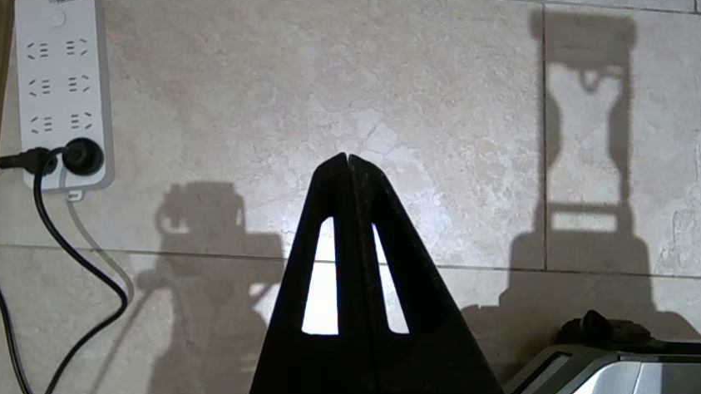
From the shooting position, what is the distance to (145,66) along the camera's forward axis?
60.8cm

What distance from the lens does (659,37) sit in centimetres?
70.9

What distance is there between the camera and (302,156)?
2.052 ft

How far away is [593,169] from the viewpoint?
67.7cm

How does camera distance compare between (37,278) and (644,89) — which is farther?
(644,89)

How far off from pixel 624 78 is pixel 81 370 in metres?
0.72

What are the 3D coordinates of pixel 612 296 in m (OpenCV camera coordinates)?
(0.304, 0.117, 0.664)

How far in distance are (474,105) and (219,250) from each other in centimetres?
34.6

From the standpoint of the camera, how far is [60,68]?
56.1cm

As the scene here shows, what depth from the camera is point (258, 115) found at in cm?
62.3

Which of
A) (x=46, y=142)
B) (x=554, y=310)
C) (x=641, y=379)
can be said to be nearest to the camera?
(x=641, y=379)

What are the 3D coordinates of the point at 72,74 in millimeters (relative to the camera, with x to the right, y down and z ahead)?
(-304, -134, 562)

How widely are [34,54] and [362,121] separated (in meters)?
0.37

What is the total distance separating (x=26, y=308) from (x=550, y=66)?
671 mm

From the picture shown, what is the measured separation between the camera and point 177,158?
23.75 inches

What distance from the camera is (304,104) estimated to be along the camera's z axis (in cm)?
63.2

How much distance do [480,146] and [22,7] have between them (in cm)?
54.3

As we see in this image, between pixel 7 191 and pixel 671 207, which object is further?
pixel 671 207

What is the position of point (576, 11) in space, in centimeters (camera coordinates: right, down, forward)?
(27.7, -23.1, 69.6)

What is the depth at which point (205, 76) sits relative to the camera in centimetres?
61.8

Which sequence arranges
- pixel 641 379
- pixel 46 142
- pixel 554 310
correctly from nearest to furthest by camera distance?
pixel 641 379 → pixel 46 142 → pixel 554 310

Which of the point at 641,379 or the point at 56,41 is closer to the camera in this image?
the point at 641,379

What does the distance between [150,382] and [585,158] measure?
1.866 ft
